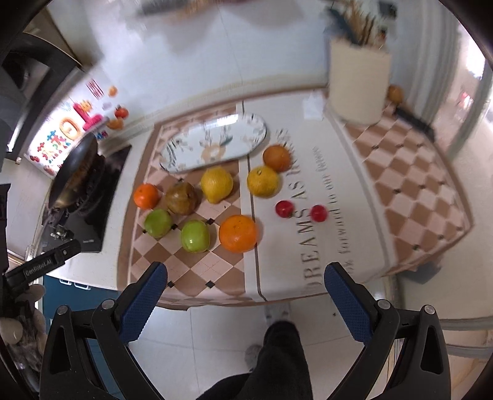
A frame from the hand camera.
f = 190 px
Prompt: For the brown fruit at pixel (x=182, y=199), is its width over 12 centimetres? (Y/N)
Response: N

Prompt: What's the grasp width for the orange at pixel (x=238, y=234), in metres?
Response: 0.062 metres

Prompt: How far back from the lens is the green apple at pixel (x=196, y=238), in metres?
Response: 0.305 metres

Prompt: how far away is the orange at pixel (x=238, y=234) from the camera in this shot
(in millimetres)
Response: 288 millimetres

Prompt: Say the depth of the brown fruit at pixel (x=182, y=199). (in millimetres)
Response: 334 millimetres

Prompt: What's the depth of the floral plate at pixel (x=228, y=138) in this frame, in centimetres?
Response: 43.7 centimetres

